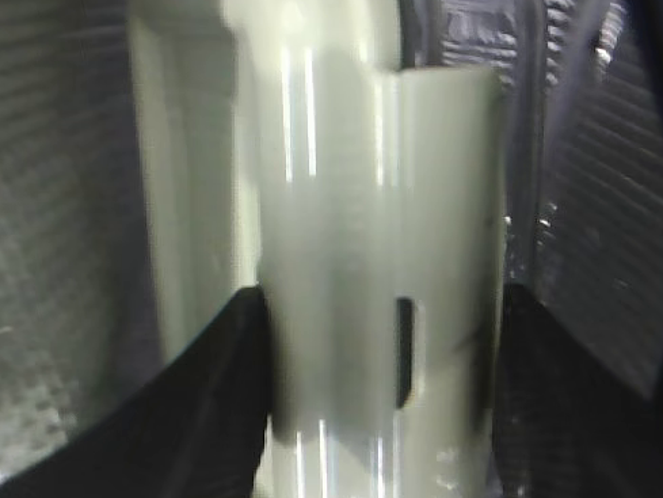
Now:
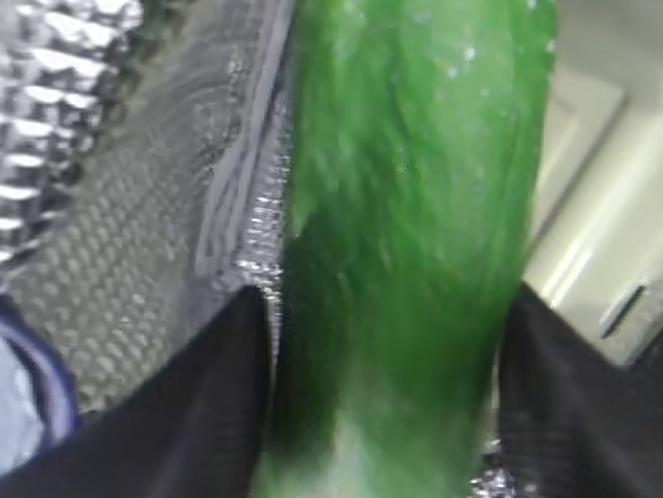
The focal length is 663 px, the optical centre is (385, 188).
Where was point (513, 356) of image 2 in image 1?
on the gripper
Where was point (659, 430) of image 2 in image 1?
on the gripper
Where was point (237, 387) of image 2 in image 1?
on the gripper
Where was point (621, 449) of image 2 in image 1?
on the gripper
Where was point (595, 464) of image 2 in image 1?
on the gripper
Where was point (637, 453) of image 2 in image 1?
on the gripper
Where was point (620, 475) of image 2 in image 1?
on the gripper
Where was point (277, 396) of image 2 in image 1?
on the gripper
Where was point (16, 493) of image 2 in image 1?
on the gripper
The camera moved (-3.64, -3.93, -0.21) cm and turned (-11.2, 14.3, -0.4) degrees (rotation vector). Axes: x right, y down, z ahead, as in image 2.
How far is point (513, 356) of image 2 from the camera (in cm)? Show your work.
In image 1: it moves with the camera, so can't triangulate
Estimated depth ≈ 9.4 cm
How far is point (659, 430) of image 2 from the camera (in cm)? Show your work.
In image 1: it moves with the camera, so can't triangulate
Estimated depth ≈ 7.4 cm
